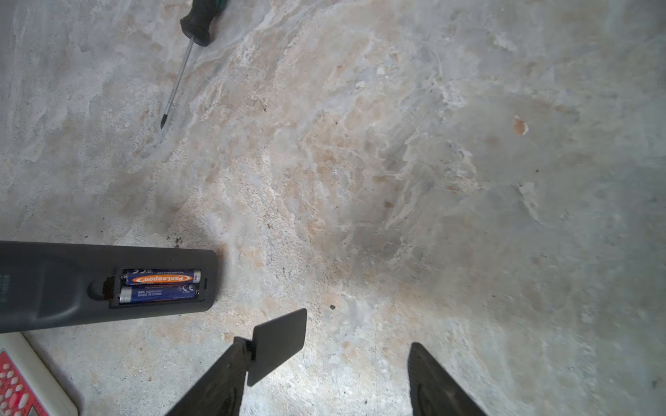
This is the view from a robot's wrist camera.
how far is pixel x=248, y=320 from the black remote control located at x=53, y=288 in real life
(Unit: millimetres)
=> 109 mm
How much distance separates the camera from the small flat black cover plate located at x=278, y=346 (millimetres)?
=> 112 mm
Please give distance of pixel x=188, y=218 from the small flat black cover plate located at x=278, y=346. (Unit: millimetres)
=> 144 mm
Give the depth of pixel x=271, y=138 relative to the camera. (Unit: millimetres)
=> 186 mm
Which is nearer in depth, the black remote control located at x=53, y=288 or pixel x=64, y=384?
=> The black remote control located at x=53, y=288
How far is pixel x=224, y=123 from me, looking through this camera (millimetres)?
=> 199 mm
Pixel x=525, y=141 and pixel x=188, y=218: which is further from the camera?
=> Pixel x=188, y=218
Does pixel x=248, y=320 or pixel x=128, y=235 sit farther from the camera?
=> Pixel x=128, y=235
